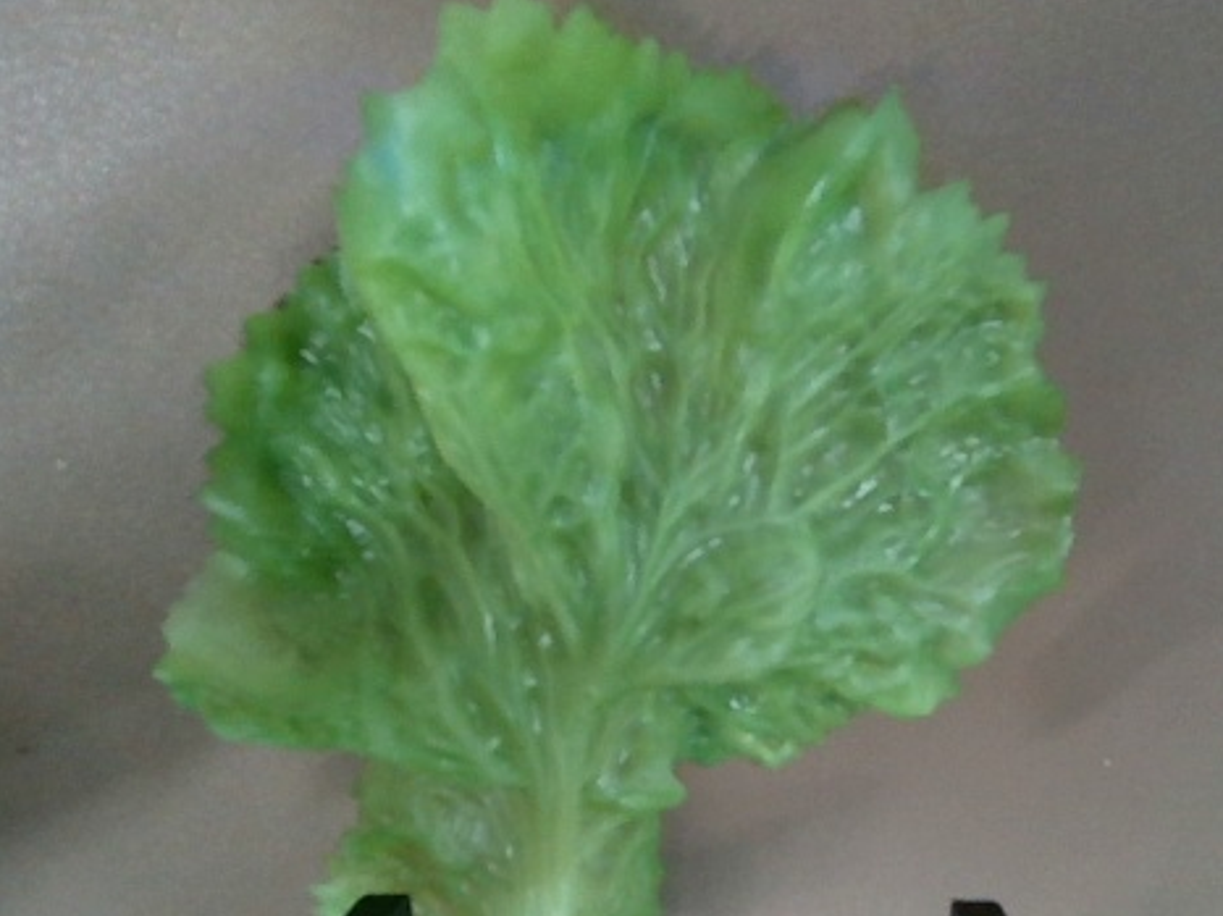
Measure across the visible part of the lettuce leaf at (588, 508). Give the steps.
Physical size ≈ 12.1 cm
Opposite edges: (360, 808), (897, 102)
Size in pixels = sqrt((897 - 360)^2 + (808 - 102)^2) = 887 px
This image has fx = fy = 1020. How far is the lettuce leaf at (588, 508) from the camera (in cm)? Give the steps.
Depth = focal length * physical size / size in pixels = 1020 * 12.1 / 887 = 13.9 cm
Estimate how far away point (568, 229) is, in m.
0.113
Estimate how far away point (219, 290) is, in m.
0.122
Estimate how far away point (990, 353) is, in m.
0.138
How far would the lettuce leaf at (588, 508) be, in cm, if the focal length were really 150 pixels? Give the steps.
Depth = focal length * physical size / size in pixels = 150 * 12.1 / 887 = 2.0 cm
